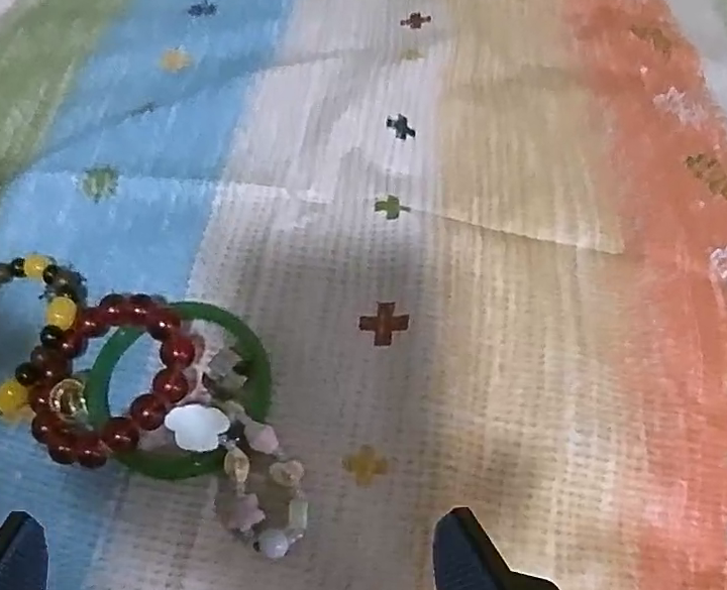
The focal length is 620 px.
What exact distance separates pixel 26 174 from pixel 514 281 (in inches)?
9.82

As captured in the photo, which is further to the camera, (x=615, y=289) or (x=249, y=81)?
(x=249, y=81)

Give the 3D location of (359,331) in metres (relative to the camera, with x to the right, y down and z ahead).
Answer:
(-0.001, 0.014, 0.249)

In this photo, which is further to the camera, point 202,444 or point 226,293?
point 226,293

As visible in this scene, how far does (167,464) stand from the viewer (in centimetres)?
21.3

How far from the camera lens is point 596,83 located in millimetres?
366

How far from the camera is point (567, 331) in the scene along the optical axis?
0.257 m

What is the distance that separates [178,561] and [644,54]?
433 mm

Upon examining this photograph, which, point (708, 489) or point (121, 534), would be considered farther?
point (708, 489)

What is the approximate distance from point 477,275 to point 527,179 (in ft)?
0.235

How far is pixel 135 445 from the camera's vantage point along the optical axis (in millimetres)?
210

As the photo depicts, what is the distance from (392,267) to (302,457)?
9.1 cm

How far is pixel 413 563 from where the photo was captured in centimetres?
19.9

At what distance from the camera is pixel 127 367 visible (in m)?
0.233

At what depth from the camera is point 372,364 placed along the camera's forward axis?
241 mm

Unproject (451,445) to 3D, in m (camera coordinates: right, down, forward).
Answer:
(0.034, 0.055, 0.225)

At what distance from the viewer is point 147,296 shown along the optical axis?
0.250m

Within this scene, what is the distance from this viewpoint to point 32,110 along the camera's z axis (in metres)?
0.320

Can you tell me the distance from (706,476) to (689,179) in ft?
0.579

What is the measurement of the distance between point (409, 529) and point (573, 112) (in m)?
0.257

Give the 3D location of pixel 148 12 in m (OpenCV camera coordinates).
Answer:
(-0.138, -0.199, 0.379)

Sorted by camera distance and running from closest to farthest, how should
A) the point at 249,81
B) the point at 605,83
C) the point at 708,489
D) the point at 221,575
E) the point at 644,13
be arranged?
the point at 221,575
the point at 708,489
the point at 249,81
the point at 605,83
the point at 644,13

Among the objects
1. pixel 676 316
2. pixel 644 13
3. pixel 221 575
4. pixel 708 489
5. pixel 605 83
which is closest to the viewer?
pixel 221 575
